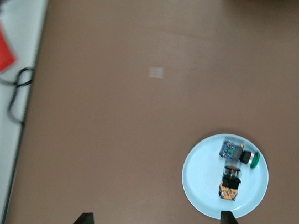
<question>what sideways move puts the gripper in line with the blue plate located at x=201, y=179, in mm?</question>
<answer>Right by 73 millimetres.</answer>
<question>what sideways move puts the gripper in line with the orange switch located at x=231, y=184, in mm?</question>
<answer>Right by 131 millimetres.</answer>
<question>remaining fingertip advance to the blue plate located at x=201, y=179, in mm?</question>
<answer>Around 300 millimetres.</answer>
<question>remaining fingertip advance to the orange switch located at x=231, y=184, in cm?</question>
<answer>Around 26.9 centimetres.</answer>
